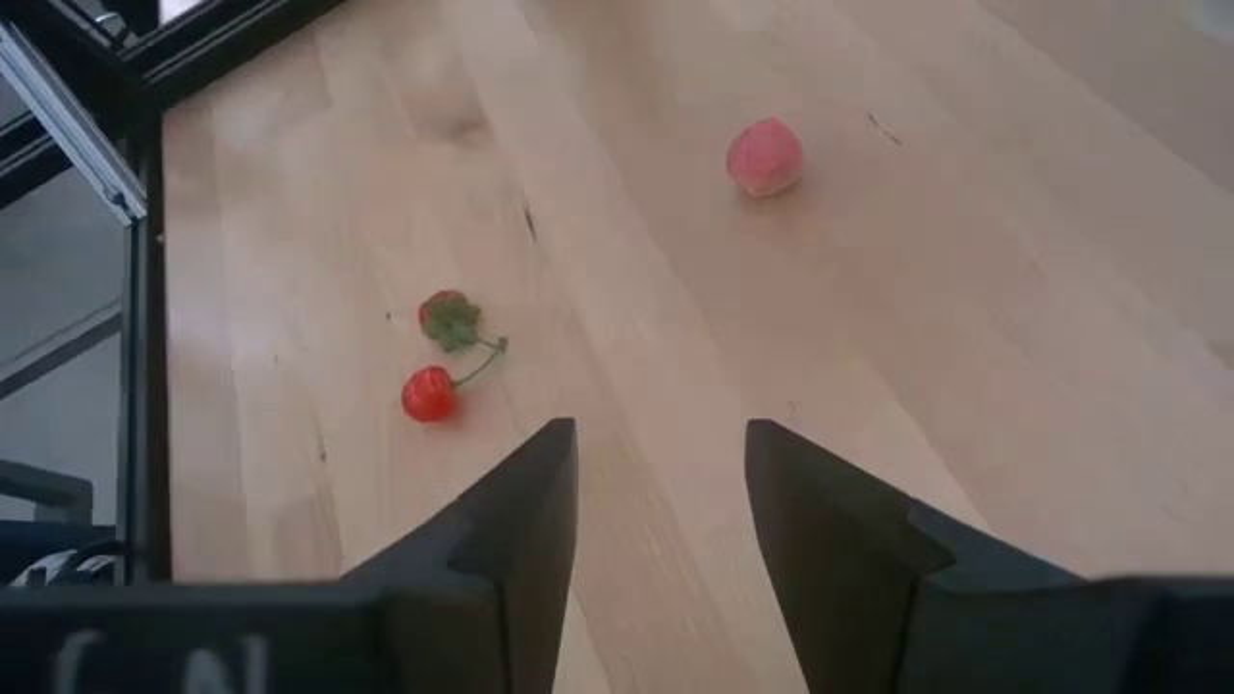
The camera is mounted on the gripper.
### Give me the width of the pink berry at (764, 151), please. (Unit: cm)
3.0

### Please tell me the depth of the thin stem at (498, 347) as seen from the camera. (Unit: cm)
29.6

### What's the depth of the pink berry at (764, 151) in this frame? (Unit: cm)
26.6

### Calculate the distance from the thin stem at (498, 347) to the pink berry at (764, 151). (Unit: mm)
149

